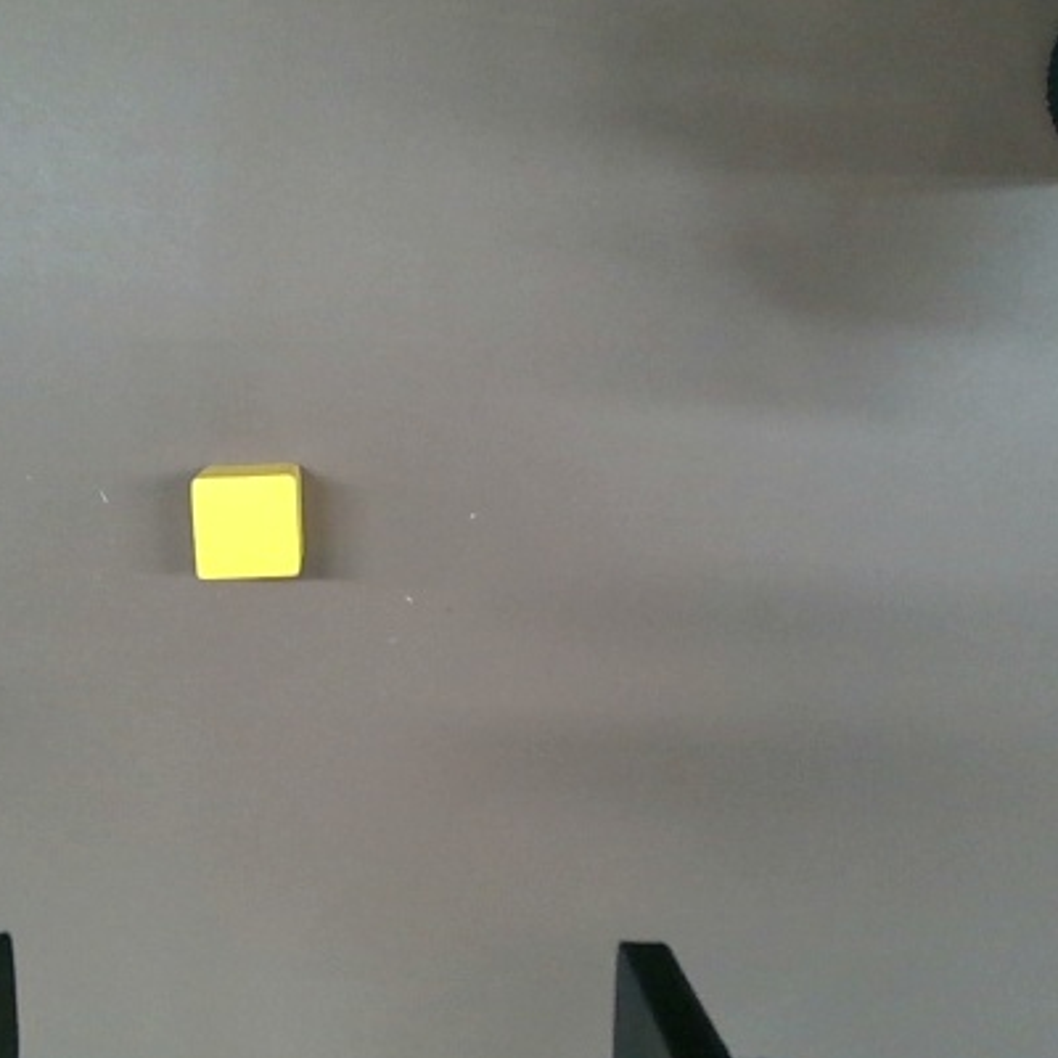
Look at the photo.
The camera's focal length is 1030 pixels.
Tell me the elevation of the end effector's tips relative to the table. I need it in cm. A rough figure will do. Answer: 39
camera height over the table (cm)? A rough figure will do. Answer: 53
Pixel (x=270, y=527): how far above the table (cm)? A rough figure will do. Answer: 5
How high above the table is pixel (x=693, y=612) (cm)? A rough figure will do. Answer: 0
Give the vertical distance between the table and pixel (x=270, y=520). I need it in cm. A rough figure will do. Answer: 5
